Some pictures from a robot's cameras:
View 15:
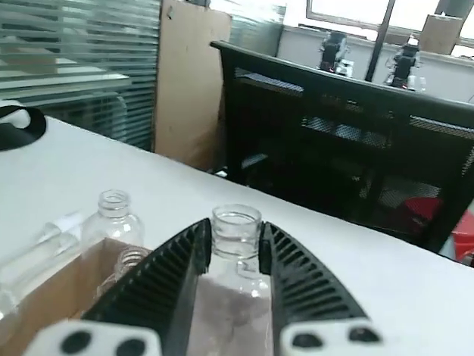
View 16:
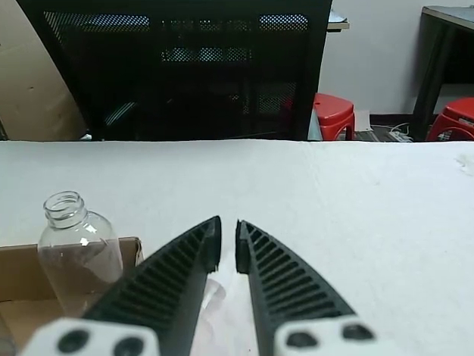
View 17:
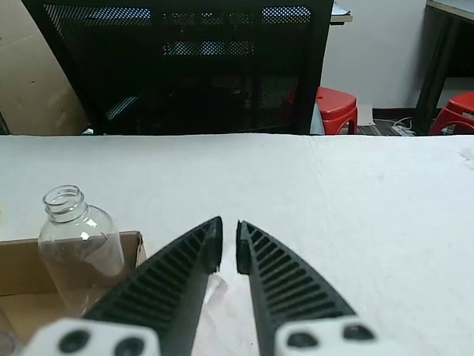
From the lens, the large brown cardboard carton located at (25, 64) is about 1213 millimeters away.
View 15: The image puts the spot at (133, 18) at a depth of 1121 millimeters.
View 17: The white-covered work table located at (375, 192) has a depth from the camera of 371 millimeters.
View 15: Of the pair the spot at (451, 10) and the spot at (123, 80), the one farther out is the spot at (451, 10).
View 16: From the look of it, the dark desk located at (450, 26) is 1836 millimeters from the camera.
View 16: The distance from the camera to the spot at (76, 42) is 551 millimeters.
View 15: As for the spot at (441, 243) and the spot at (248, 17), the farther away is the spot at (248, 17).
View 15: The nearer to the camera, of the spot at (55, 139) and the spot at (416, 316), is the spot at (416, 316).
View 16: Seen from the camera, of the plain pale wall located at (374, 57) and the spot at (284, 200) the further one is the plain pale wall located at (374, 57).
